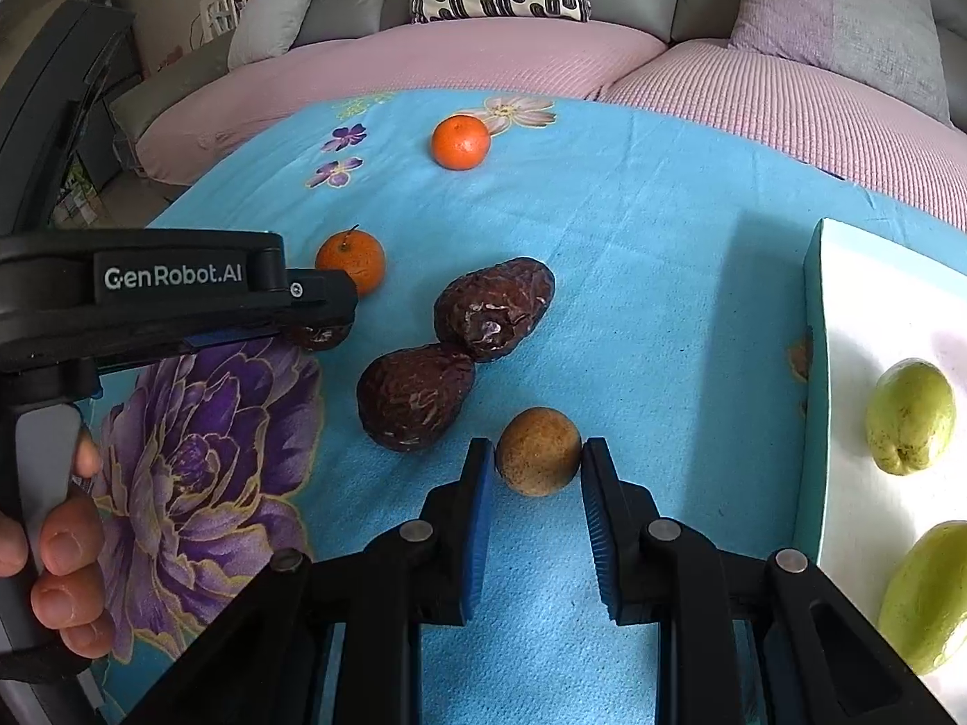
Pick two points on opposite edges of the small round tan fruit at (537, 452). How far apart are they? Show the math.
True size ≈ 2.6 cm
Endpoints: (531, 496), (544, 407)
Apparent size = √((544 − 531)² + (496 − 407)²) = 90 px
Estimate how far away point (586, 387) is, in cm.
14.8
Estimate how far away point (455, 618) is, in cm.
6.4
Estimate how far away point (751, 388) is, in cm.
14.3
